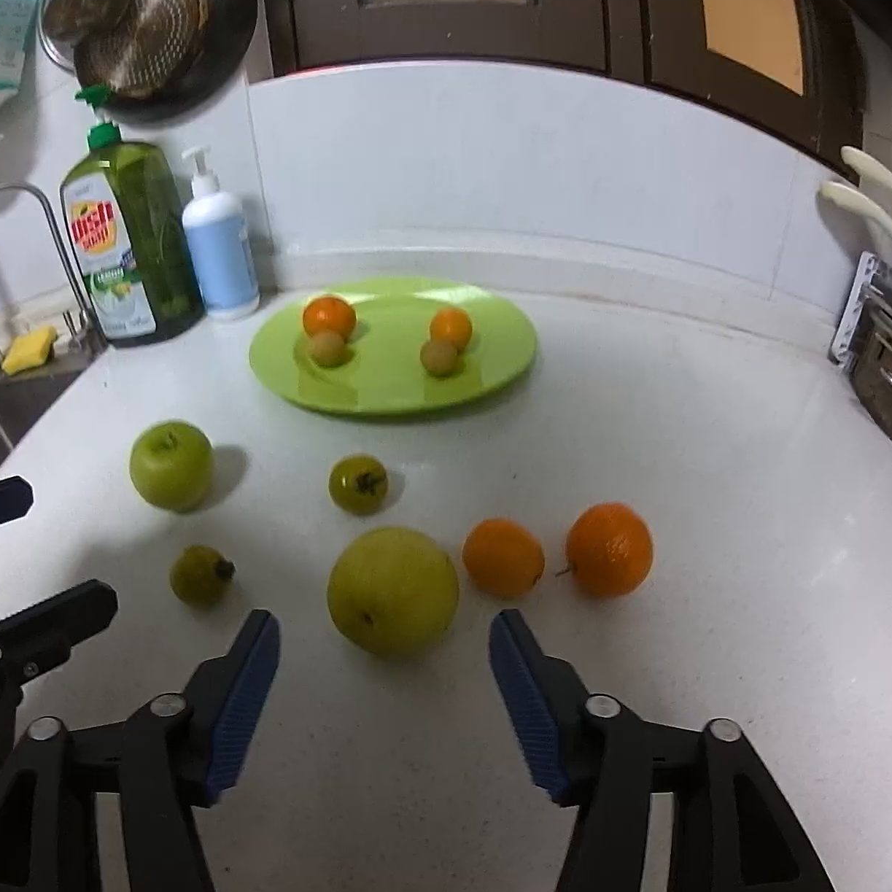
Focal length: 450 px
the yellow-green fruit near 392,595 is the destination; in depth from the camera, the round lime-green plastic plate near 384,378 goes closer
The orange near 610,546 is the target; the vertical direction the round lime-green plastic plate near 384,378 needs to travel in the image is down.
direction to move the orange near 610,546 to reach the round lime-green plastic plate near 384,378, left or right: left
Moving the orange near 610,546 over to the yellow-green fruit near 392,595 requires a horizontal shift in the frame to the left.
